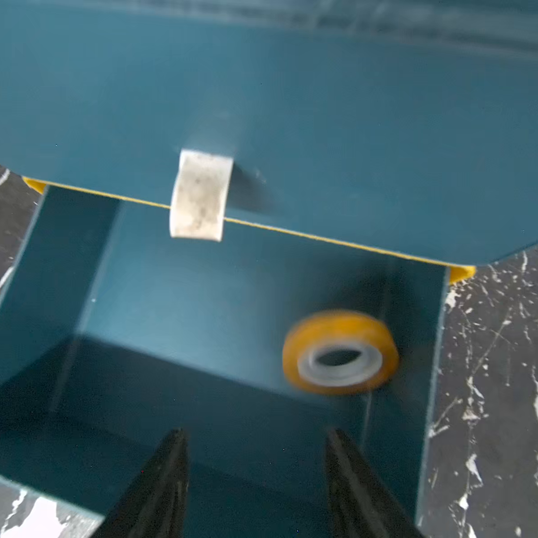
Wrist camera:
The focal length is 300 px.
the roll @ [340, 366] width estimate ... 6 cm.
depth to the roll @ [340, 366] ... 16 cm.
